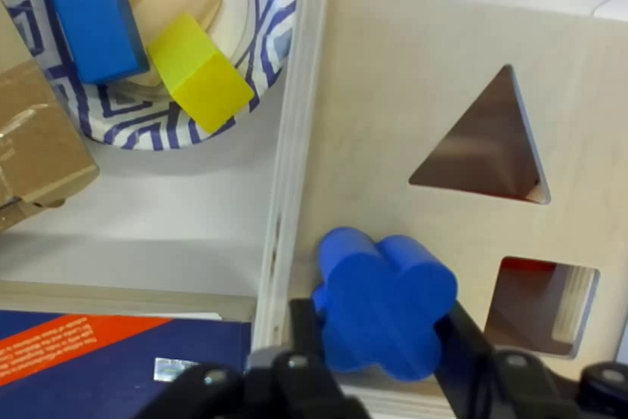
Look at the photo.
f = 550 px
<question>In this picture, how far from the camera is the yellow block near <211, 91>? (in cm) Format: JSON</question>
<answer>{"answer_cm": 25.4}</answer>
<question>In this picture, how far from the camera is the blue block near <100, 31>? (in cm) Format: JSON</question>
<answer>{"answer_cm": 26.8}</answer>
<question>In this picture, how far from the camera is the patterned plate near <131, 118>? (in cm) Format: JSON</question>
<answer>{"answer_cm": 29.0}</answer>
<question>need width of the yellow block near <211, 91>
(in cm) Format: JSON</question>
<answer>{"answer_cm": 2.9}</answer>
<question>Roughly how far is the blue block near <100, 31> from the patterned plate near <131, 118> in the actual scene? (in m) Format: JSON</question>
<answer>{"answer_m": 0.043}</answer>
